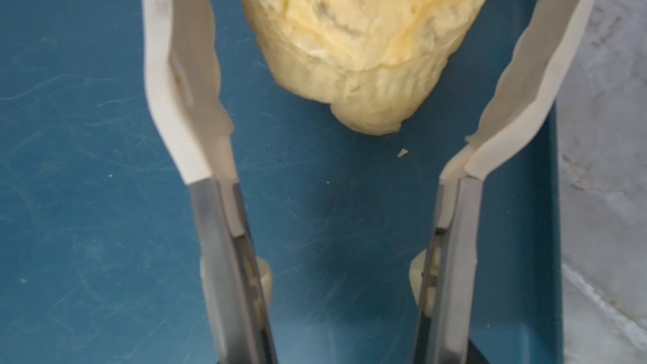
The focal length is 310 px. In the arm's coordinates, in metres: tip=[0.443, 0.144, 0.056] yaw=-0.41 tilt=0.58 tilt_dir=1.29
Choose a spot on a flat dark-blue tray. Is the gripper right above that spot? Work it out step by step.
Flat dark-blue tray: pixel (42, 183)
Going straight down, the gripper lands at: (355, 310)
Gap right in the picture ≈ -0.139 m
Gap up in the picture ≈ 0.050 m
Picture right, in the arm's axes = (cos(yaw), sin(yaw)) = (cos(-0.41), sin(-0.41)) = (0.917, -0.399)
Picture up, in the arm's axes = (-sin(yaw), cos(yaw)) = (0.399, 0.917)
Move = gap right · picture right + gap up · picture up = -0.139 · (0.917, -0.399) + 0.050 · (0.399, 0.917) = (-0.108, 0.101) m
Goal = tip + move = (0.443, 0.144) + (-0.108, 0.101) = (0.335, 0.245) m
Distance to move = √((-0.108)² + 0.101²) = 0.148 m
Lined up (within 0.02 m)? 0.148 ≥ 0.02, so no
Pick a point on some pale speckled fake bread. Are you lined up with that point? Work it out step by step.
Pale speckled fake bread: pixel (371, 10)
Going straight down, the gripper lands at: (355, 310)
Gap right in the picture ≈ 0.008 m
Gap up in the picture ≈ 0.090 m
Picture right, in the arm's axes = (cos(yaw), sin(yaw)) = (cos(-0.41), sin(-0.41)) = (0.917, -0.399)
Picture up, in the arm's axes = (-sin(yaw), cos(yaw)) = (0.399, 0.917)
Move = gap right · picture right + gap up · picture up = 0.008 · (0.917, -0.399) + 0.090 · (0.399, 0.917) = (0.043, 0.079) m
Goal = tip + move = (0.443, 0.144) + (0.043, 0.079) = (0.486, 0.223) m
Distance to move = √(0.043² + 0.079²) = 0.090 m
Lined up (within 0.02 m)? 0.090 ≥ 0.02, so no
